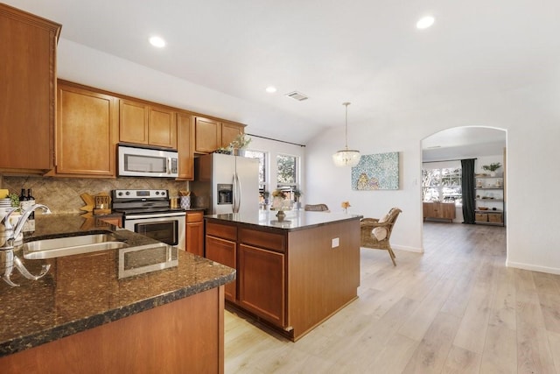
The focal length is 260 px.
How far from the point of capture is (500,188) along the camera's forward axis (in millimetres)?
8633

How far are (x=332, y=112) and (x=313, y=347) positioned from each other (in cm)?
417

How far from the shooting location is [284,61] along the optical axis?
121 inches

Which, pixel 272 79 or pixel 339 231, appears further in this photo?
pixel 272 79

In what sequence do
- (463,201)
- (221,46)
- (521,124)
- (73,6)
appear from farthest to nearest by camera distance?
(463,201), (521,124), (221,46), (73,6)

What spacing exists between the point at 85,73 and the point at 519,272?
248 inches

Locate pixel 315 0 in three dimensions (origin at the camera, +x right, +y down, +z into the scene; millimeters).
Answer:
(279, -1470, 2074)

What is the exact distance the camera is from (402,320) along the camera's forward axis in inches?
96.1

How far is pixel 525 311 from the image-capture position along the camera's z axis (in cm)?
260

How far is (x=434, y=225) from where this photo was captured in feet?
28.9

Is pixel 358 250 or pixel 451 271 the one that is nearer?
pixel 358 250

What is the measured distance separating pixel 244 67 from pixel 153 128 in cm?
160

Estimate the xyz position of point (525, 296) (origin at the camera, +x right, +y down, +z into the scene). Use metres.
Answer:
(2.76, 1.23, 2.96)

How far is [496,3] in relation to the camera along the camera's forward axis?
212cm

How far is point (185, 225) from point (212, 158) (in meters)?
1.06

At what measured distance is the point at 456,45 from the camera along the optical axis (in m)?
2.72

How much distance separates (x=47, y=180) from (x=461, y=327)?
4678 mm

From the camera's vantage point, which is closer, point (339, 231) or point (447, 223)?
point (339, 231)

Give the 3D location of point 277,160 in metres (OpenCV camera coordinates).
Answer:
(-0.05, -0.63, 6.29)

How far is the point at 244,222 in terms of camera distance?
2.42 metres

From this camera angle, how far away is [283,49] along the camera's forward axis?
281 centimetres

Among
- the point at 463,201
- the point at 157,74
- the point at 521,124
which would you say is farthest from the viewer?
the point at 463,201

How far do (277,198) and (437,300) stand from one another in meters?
2.07
